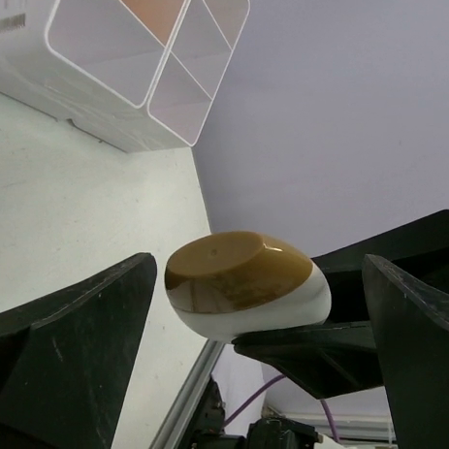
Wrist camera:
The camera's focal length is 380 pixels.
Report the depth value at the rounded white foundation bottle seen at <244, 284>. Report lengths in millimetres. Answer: 130 millimetres
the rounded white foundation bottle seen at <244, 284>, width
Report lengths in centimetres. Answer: 5.7 centimetres
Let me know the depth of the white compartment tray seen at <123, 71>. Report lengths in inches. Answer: 11.6 inches
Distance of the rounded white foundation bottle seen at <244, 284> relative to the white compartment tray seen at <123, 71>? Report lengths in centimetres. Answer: 23.8 centimetres
